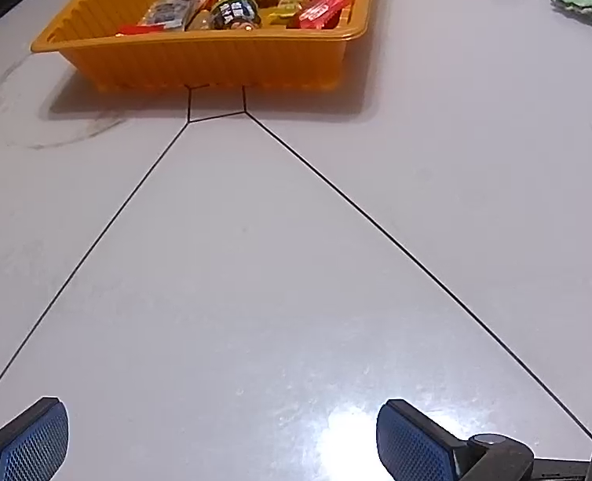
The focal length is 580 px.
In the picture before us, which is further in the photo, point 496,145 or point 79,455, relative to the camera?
point 496,145

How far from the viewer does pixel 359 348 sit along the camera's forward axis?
0.31 m

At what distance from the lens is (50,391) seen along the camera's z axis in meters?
0.31

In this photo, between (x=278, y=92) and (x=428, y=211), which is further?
(x=278, y=92)

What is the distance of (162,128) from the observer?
449 mm

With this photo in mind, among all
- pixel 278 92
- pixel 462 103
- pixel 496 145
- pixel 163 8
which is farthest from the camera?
pixel 163 8

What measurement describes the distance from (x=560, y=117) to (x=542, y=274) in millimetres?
147

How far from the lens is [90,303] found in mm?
351

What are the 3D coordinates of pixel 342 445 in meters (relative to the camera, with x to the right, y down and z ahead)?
(0.025, 0.101, 0.278)

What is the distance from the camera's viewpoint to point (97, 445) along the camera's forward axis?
0.29 m

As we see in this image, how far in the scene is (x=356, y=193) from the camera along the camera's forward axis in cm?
37.9

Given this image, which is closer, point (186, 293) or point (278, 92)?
point (186, 293)

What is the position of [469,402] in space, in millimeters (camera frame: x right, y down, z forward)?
(90, 81, 283)

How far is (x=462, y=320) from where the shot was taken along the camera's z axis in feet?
1.03

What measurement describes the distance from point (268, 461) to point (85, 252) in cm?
19.3

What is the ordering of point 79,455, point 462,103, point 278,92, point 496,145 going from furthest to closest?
point 278,92
point 462,103
point 496,145
point 79,455

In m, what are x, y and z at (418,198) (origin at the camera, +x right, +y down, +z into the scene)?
(0.078, -0.027, 0.370)

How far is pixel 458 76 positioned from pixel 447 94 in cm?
2.7

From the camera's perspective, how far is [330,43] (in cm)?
40.4

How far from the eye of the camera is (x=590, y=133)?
1.275 feet

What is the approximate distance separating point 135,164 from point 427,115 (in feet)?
0.72

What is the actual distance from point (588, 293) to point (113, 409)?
0.28m

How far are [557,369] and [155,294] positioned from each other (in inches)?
9.34
